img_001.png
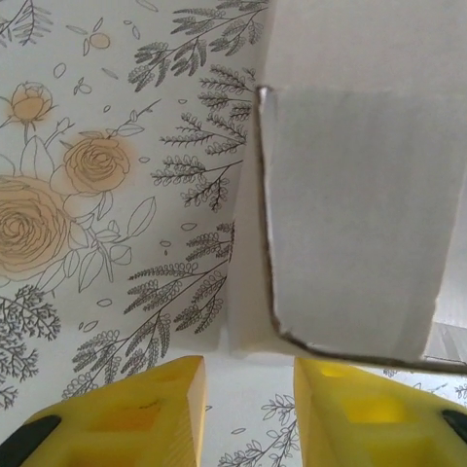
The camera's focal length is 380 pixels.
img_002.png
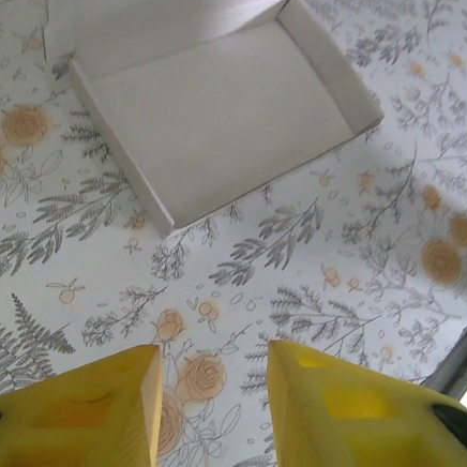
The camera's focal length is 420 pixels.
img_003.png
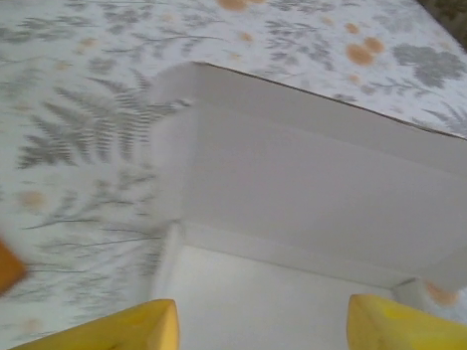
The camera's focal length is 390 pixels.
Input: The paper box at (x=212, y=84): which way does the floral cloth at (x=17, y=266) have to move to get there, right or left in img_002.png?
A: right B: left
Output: A
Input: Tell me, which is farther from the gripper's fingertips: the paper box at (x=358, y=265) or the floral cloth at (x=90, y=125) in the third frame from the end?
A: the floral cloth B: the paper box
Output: A
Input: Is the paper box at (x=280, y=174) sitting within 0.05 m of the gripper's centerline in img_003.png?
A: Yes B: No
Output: A
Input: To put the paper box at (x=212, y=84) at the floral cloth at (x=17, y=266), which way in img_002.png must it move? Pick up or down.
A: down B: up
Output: A
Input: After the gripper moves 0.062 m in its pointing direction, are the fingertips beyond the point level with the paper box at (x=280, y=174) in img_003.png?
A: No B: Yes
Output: A
